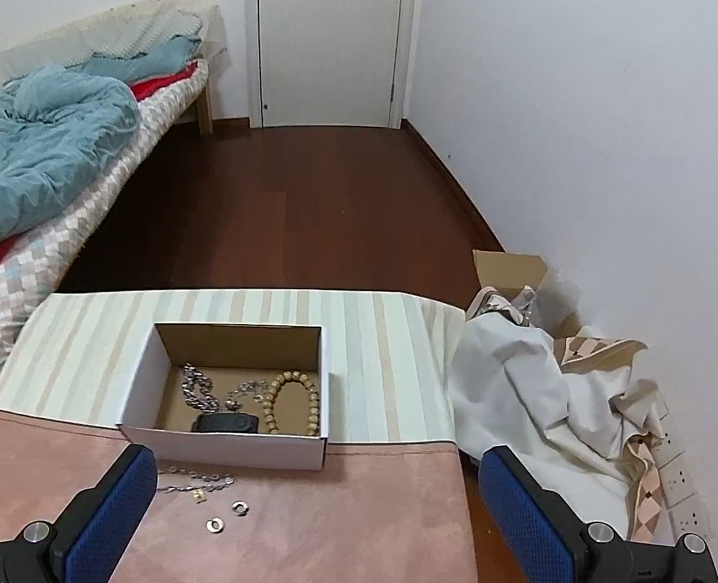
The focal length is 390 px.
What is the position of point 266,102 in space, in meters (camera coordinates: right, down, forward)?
(-0.532, -1.176, 2.150)

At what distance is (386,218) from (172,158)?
4.054 feet

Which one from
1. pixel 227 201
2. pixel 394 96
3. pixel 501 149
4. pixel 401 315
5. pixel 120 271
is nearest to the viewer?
pixel 401 315

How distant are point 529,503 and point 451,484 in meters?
0.297

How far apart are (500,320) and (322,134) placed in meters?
1.763

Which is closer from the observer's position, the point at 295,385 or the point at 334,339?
the point at 295,385

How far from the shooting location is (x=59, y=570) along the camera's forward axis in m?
0.043

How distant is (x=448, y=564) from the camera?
27.6cm

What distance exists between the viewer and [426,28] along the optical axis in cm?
175.6

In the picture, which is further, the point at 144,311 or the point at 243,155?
the point at 243,155

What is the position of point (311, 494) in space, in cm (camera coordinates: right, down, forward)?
(-4.0, 18.3, 31.6)

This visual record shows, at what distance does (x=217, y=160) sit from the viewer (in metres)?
1.833

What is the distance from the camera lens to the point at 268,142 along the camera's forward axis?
2.047 meters

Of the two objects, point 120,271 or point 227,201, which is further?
point 227,201

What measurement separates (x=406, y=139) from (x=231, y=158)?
1.054m

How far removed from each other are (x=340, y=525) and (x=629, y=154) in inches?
35.26

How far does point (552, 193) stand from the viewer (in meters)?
0.995

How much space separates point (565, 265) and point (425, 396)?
766 millimetres

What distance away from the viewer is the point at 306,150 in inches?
77.99

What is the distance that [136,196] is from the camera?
152.9 centimetres

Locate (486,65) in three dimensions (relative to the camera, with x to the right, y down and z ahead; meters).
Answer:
(0.502, -0.867, 1.249)

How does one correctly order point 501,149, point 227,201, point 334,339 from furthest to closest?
1. point 227,201
2. point 501,149
3. point 334,339

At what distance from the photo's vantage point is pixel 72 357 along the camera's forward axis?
38.8 cm
